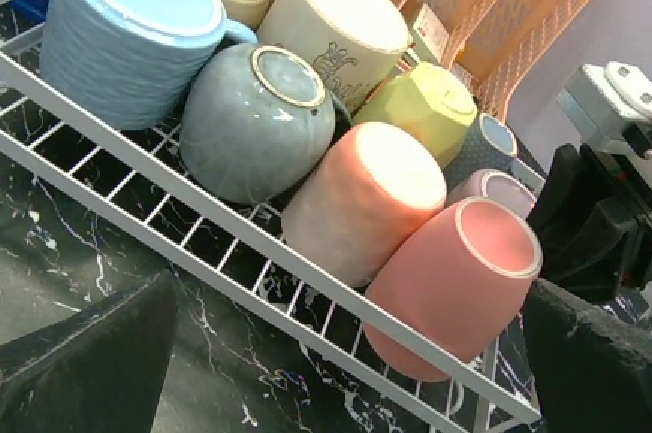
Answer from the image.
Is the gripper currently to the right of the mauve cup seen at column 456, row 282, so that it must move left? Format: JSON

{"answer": false}

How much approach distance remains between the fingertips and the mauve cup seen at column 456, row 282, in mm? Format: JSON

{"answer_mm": 97}

